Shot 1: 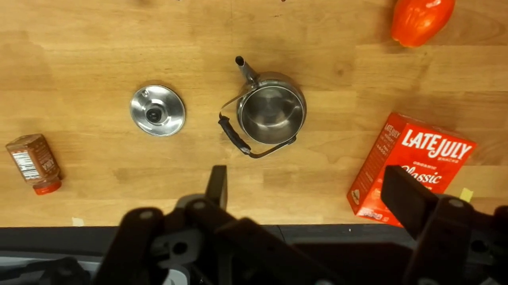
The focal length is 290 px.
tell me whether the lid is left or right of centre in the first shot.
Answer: left
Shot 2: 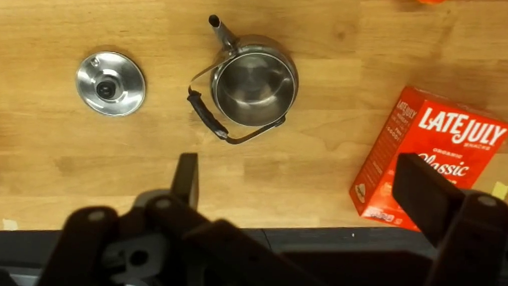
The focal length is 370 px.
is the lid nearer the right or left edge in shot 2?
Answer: left
